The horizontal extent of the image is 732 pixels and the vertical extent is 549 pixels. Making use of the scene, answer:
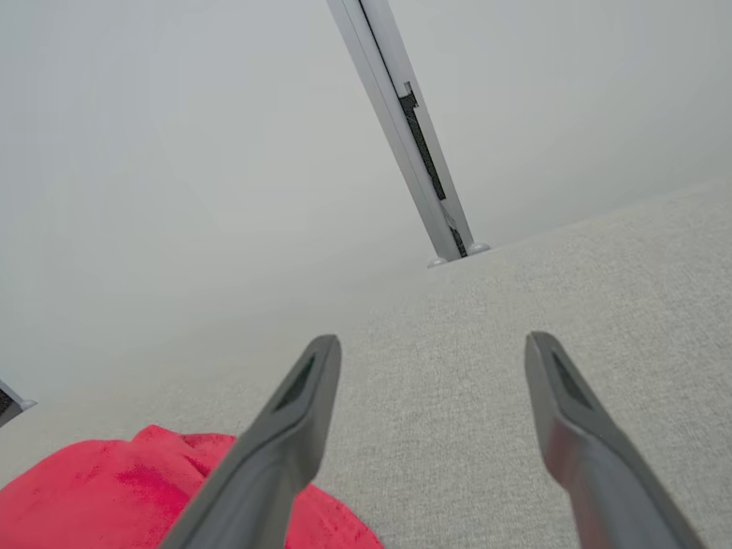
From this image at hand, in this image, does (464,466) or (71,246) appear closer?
(464,466)

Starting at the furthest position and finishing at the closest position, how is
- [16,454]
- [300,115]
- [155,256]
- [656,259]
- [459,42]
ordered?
1. [155,256]
2. [300,115]
3. [459,42]
4. [16,454]
5. [656,259]

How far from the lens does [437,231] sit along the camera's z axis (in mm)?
717

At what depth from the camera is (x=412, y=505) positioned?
0.731 ft

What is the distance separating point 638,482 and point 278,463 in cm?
5.5

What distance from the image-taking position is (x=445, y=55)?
59.3 cm

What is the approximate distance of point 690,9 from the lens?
50.8 cm

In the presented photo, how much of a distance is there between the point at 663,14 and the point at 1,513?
30.12 inches

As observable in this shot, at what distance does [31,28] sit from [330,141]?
423 millimetres

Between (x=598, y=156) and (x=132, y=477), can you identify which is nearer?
(x=132, y=477)

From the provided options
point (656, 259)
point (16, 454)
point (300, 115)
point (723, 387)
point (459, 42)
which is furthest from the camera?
point (300, 115)

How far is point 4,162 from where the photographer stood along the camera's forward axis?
2.511 ft

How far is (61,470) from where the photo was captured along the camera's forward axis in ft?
0.956

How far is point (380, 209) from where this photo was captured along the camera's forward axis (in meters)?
0.708

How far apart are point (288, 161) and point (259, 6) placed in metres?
0.202

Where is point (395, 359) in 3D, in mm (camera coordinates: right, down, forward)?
(21, 61, 330)

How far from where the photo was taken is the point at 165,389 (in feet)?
1.545

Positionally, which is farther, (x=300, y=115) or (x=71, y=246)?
(x=71, y=246)

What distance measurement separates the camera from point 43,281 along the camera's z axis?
87.9 cm

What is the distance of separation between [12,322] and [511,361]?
39.67 inches

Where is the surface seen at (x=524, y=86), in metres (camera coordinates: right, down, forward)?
(0.211, -0.252, 0.592)

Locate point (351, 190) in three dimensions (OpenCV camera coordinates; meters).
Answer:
(-0.020, -0.126, 0.701)

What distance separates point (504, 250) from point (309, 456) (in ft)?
1.203
